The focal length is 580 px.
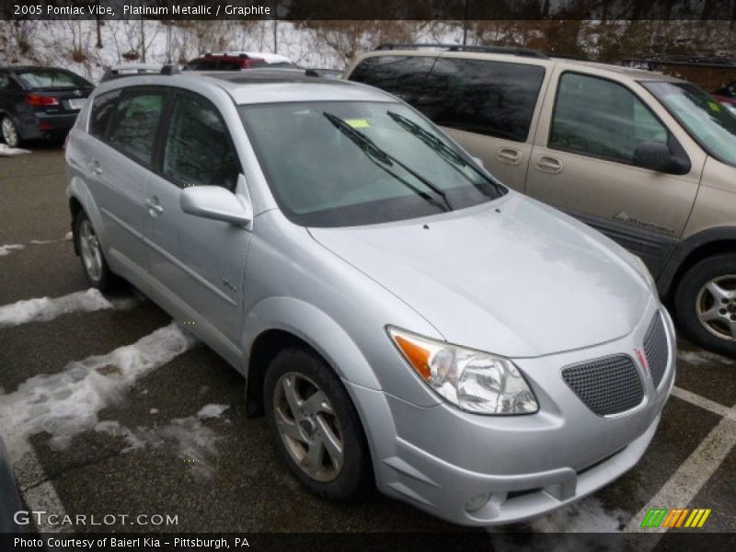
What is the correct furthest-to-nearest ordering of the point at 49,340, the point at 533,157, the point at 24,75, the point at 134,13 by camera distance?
the point at 134,13
the point at 24,75
the point at 533,157
the point at 49,340

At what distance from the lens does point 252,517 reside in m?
2.37

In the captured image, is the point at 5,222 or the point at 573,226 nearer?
the point at 573,226

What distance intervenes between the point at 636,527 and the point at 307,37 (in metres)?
26.3

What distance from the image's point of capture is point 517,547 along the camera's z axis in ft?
7.41

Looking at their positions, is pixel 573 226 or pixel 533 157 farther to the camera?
pixel 533 157

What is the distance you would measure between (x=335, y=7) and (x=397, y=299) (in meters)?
26.6

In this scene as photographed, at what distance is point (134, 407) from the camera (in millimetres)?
3051

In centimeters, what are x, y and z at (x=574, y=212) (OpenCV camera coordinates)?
(154, -48, 435)

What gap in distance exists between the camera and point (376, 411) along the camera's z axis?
202 centimetres

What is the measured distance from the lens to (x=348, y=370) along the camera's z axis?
2057mm

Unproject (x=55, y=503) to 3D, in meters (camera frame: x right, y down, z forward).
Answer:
(-1.29, 0.94, 2.41)

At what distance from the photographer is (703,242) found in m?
3.77

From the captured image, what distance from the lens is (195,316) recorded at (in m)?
3.09

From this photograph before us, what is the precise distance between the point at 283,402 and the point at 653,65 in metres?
6.53

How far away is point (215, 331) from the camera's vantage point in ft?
9.62

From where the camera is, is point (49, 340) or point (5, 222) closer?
point (49, 340)

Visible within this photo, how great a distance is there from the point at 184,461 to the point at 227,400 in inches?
20.2

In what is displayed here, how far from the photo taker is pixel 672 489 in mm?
2609

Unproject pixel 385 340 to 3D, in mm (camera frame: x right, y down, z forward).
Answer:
(58, 221, 1981)

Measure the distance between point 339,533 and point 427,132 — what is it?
2.26 m

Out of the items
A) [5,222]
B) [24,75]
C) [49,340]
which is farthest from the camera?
[24,75]

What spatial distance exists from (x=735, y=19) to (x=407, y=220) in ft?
71.5
